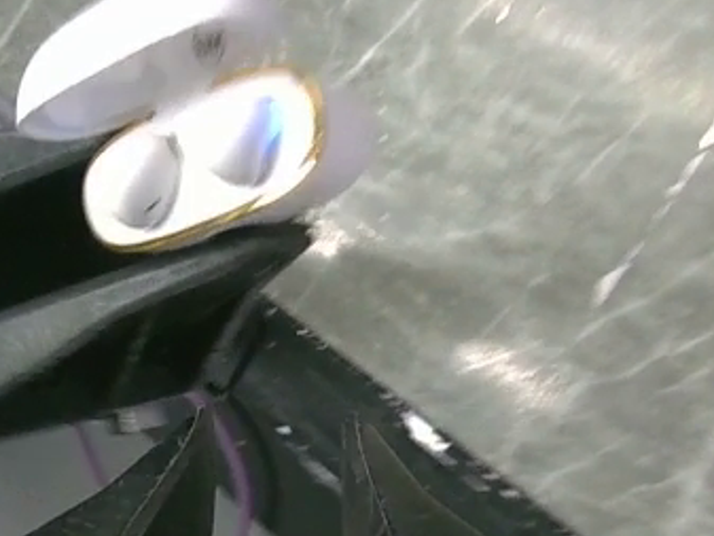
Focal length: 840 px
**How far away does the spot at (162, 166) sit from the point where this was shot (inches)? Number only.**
6.0

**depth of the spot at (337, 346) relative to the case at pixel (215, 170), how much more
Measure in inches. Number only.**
13.5

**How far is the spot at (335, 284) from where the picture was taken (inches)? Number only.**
19.4

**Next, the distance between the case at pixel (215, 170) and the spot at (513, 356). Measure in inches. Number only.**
12.8

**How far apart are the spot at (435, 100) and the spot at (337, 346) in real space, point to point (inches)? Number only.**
5.9

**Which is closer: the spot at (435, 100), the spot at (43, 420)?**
spot at (43, 420)

